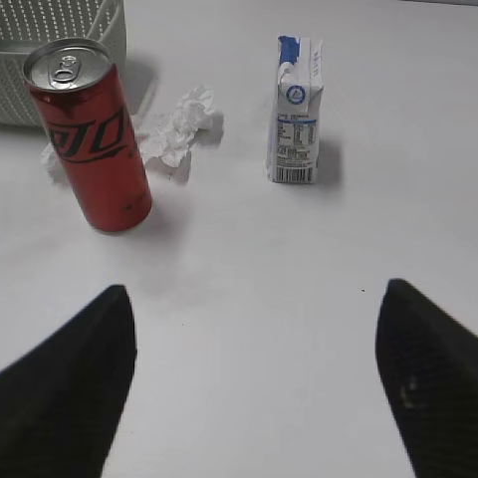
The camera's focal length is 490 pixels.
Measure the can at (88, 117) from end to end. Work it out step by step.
Real size ≈ 14.3 cm
Edge pixels: (56, 41), (135, 225)
Apparent size = √((135 - 56)² + (225 - 41)²) = 200 px
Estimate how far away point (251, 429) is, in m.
0.299
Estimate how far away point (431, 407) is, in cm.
9.1
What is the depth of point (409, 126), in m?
0.477
